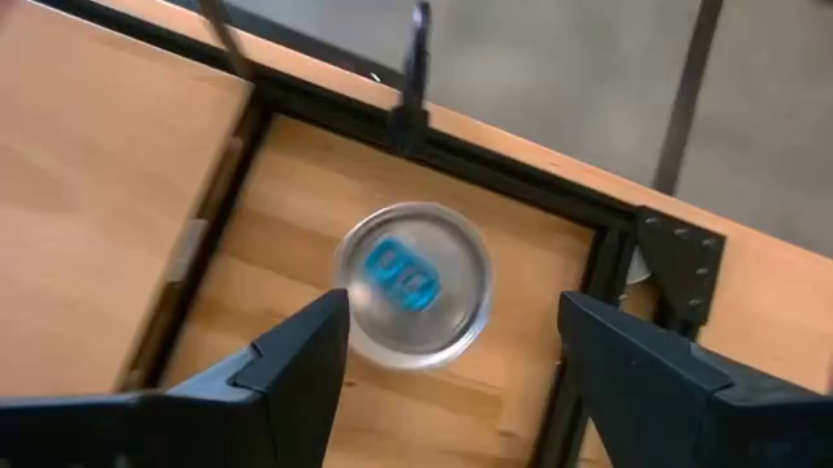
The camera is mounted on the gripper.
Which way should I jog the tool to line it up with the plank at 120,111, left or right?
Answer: Left.
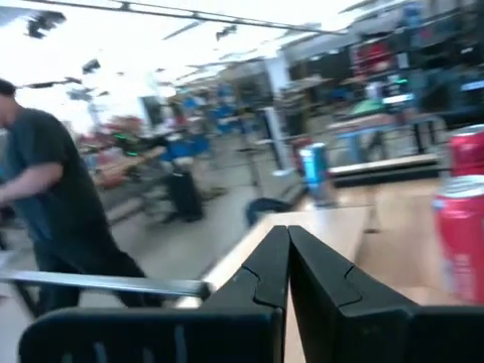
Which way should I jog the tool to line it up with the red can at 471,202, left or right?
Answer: Right.
